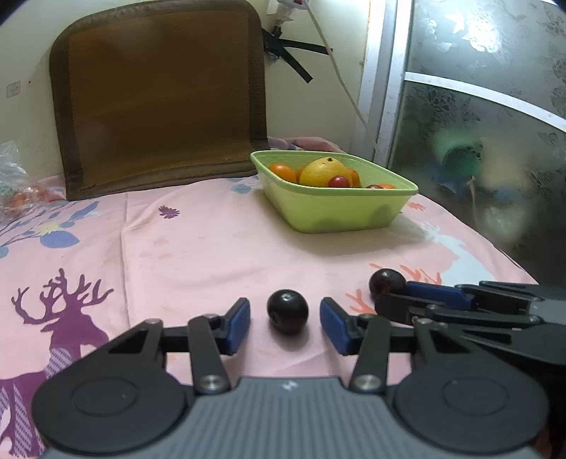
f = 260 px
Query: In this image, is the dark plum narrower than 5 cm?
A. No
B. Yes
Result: B
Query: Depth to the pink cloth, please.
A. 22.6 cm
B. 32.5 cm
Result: A
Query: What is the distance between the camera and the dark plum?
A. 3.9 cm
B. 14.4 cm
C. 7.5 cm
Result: B
